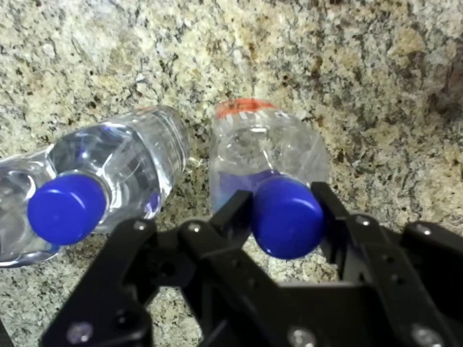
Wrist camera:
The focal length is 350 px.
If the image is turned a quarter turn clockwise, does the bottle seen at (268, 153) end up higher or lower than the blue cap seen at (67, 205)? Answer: Lower
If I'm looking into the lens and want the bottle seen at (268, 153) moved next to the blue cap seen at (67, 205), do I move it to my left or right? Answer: Right
